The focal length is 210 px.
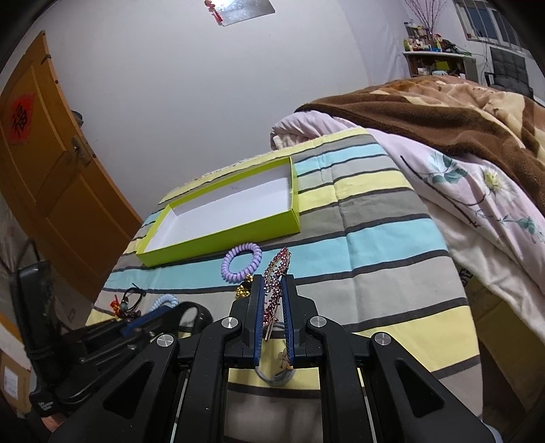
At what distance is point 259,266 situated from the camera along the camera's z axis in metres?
0.224

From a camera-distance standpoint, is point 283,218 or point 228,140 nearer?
point 283,218

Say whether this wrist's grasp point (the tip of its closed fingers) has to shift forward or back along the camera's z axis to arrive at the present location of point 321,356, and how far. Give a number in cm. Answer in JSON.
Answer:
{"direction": "back", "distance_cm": 6.8}

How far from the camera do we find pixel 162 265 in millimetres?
305

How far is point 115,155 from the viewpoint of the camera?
1041 millimetres

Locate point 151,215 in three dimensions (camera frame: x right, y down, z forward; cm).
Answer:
(-33.4, -3.7, 51.6)

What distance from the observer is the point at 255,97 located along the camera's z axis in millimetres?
1167

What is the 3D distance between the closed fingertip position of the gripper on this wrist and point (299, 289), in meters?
0.064

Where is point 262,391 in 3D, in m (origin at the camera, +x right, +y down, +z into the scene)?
(-0.006, 0.125, 0.126)

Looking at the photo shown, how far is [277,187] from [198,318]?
0.774ft

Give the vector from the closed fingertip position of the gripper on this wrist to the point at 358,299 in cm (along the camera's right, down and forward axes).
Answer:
(7.0, 2.1, 2.5)

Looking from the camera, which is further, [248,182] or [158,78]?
[158,78]

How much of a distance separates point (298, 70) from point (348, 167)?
130.5 centimetres

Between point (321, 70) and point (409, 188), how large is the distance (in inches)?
57.81

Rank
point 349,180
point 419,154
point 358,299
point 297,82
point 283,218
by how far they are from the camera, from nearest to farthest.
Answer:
point 358,299, point 283,218, point 349,180, point 419,154, point 297,82

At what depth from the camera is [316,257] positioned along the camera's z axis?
0.670 ft

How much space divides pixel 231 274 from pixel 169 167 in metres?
1.270

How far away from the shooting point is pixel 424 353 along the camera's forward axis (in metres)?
0.096

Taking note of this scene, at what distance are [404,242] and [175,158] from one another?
1.367 metres

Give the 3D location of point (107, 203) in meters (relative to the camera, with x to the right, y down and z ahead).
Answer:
(-0.896, -0.137, 0.891)

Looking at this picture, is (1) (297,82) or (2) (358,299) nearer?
(2) (358,299)

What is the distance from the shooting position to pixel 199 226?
34.3 centimetres

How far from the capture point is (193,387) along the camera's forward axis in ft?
0.138

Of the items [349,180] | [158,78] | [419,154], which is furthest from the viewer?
[158,78]

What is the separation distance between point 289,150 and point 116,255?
126.9 centimetres

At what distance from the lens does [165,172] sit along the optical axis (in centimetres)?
123.7

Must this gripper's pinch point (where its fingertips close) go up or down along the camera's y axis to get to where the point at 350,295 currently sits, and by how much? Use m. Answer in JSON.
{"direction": "down", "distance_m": 0.019}
